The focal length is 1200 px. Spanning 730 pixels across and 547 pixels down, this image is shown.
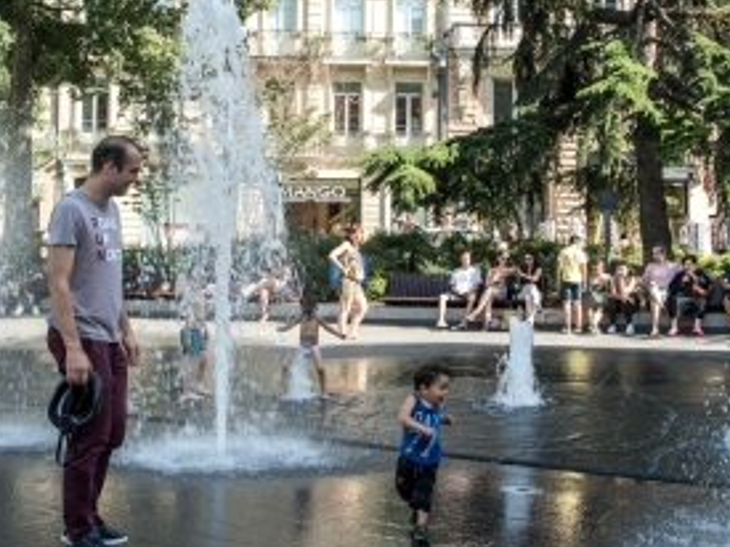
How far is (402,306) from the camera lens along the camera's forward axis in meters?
22.9

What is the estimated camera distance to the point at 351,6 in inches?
1862

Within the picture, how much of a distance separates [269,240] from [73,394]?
16.5 meters

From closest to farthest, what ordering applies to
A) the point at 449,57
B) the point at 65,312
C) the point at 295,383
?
the point at 65,312 → the point at 295,383 → the point at 449,57

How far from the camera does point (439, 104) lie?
46818 millimetres

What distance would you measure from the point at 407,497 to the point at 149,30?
68.6 feet

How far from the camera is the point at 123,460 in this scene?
823cm

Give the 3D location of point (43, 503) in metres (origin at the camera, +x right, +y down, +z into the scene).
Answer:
(-1.77, 1.26, 6.90)

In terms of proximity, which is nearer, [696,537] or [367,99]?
[696,537]

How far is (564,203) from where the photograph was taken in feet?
146

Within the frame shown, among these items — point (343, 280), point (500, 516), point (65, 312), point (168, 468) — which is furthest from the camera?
point (343, 280)

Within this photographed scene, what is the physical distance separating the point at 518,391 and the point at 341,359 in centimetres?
451

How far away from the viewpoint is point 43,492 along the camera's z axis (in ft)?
23.6

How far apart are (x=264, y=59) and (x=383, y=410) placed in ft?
108

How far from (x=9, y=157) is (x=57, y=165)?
19439 mm

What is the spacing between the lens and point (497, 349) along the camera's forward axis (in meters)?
17.2

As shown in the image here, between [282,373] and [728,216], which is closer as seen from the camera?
[282,373]

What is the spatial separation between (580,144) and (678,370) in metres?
7.96

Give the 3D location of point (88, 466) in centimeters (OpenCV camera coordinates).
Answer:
(-125, 87, 563)

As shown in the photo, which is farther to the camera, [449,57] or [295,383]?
[449,57]

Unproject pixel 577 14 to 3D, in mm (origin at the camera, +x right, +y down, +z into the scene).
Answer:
(4001, -4875, 22190)

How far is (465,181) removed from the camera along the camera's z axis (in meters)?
21.4

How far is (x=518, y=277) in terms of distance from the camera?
21442mm
